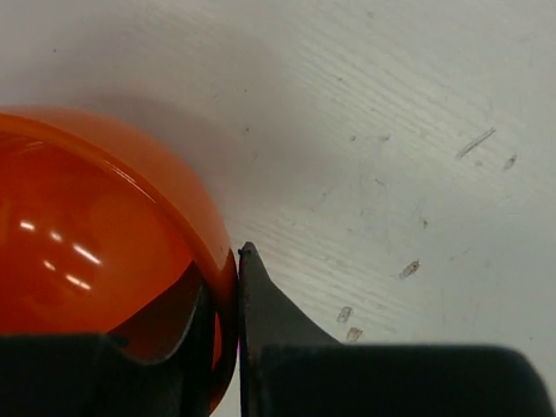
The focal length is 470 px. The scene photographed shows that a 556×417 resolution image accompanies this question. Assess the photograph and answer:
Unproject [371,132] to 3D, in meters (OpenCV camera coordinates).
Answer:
(0.034, -0.028, 0.172)

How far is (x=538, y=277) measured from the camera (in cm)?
19.4

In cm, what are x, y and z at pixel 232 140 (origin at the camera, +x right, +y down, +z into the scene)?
(-1.7, -2.5, 17.1)

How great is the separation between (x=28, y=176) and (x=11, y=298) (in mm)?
45

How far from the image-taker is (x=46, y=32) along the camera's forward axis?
0.513ft

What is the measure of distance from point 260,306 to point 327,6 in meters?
0.11

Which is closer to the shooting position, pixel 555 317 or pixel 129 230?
pixel 129 230

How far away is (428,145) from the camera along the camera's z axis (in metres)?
0.17

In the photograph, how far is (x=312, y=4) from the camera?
156 mm

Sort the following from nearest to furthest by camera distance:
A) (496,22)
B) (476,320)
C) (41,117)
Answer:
(41,117) < (496,22) < (476,320)

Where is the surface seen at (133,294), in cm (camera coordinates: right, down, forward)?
(-5.5, 3.3, 17.4)

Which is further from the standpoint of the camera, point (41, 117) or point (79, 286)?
point (79, 286)

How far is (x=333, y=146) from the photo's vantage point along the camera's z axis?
17.3cm

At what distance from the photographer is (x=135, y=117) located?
0.17 metres

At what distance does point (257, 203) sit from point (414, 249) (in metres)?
0.07

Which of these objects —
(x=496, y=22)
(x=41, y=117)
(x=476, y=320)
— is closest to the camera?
(x=41, y=117)

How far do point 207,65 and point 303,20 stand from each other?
3.6 centimetres

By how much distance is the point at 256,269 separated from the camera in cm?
12.1

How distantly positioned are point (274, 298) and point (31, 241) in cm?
10.9

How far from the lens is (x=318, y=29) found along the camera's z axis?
15.9 centimetres

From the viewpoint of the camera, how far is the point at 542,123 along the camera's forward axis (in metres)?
0.17

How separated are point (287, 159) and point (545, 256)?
0.364 feet

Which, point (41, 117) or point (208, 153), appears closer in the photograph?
point (41, 117)
